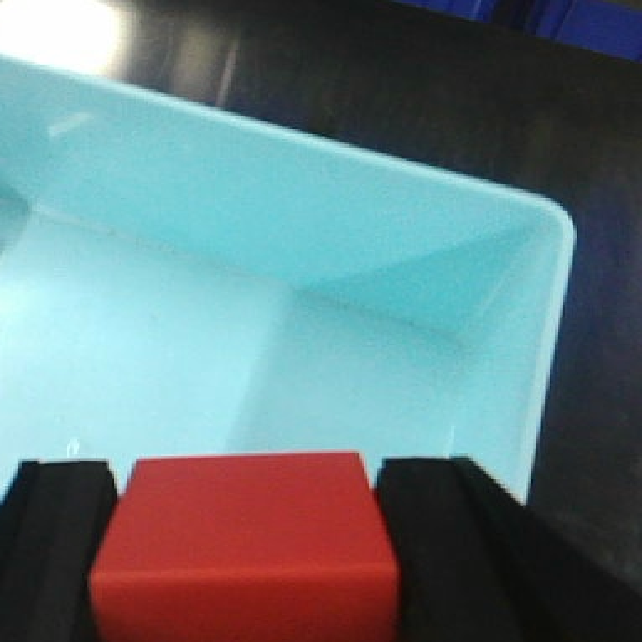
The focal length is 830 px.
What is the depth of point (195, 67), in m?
0.48
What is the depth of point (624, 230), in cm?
43.3
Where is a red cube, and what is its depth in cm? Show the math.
Position in the image: (243, 579)
Edges: (91, 586), (398, 586)
Span in pixels = 398 - 91 = 307 px
Actual span ≈ 3.4 cm
Distance from the camera = focal length × actual span / span in pixels = 830 × 3.4 / 307 = 9.2 cm
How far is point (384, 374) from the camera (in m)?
0.38
